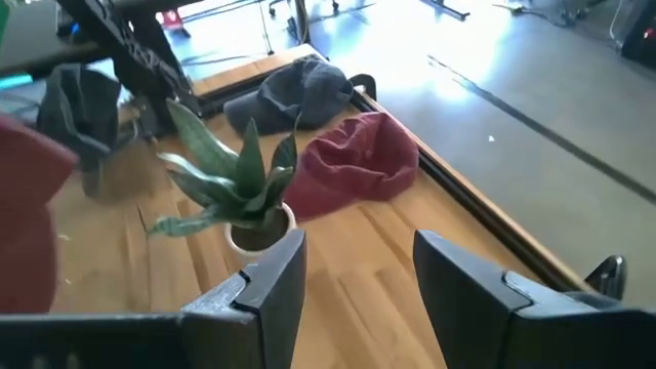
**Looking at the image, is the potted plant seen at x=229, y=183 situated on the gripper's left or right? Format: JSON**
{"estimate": "left"}

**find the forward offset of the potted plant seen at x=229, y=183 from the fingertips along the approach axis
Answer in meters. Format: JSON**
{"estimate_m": 0.240}

